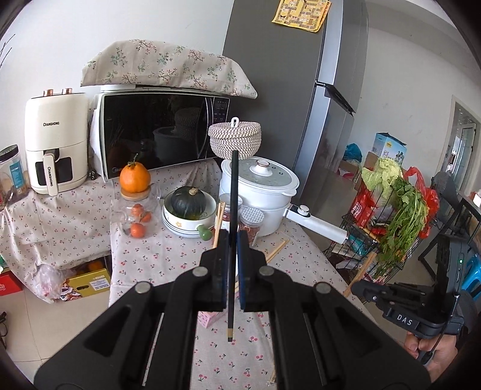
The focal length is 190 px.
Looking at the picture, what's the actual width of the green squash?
Approximately 3.8in.
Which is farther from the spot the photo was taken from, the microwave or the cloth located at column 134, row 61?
The microwave.
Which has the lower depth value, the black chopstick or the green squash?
The black chopstick.
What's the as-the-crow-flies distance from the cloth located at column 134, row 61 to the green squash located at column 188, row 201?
Approximately 15.5in.
